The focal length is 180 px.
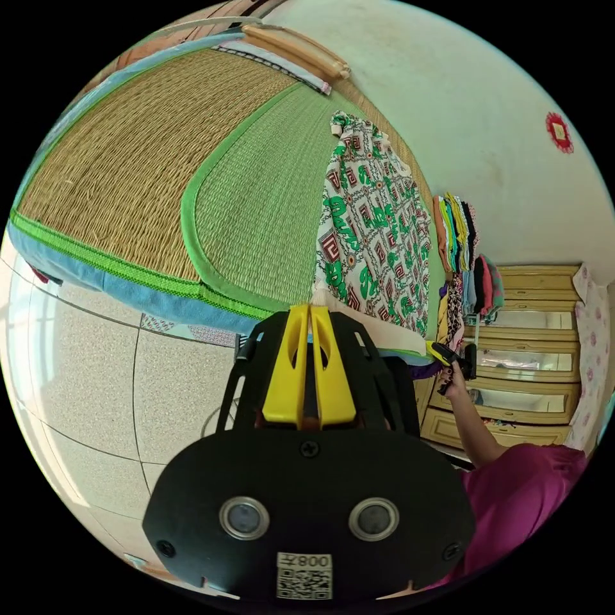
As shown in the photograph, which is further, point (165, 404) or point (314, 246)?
point (165, 404)

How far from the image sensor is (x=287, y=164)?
0.253m

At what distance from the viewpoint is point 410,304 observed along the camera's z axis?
0.584 meters

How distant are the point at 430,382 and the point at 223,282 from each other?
2.494 meters

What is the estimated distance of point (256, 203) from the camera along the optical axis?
22.1 centimetres

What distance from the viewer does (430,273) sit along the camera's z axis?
0.811 metres

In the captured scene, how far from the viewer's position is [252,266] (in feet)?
0.728

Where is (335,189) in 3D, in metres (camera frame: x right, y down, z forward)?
(0.052, -0.258, 0.320)

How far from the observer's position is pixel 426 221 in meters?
0.696

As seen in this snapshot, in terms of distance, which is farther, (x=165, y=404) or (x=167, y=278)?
(x=165, y=404)

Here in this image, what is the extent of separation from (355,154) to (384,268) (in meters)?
0.337

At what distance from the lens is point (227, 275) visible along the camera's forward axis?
201 mm

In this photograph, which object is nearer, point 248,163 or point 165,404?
point 248,163

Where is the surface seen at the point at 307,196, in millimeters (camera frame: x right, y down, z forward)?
(-6, -211, 282)

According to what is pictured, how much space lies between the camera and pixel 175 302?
0.180 meters

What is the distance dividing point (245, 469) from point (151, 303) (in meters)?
0.230

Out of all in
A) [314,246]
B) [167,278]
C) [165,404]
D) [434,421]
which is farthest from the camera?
[434,421]

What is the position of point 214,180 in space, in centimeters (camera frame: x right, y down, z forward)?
(-12.7, -17.8, 17.9)

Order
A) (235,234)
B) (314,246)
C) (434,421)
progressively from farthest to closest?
1. (434,421)
2. (314,246)
3. (235,234)

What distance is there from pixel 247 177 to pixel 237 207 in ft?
0.186

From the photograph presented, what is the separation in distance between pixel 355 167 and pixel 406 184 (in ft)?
1.424

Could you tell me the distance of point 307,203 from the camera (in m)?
0.282

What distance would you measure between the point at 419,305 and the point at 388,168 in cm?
55.3
